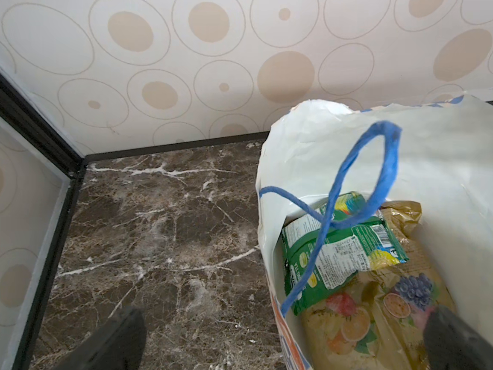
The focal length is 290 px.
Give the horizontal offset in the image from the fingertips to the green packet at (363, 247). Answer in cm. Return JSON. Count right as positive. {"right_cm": 9.5}
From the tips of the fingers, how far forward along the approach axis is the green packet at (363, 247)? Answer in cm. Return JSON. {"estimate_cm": 19.3}
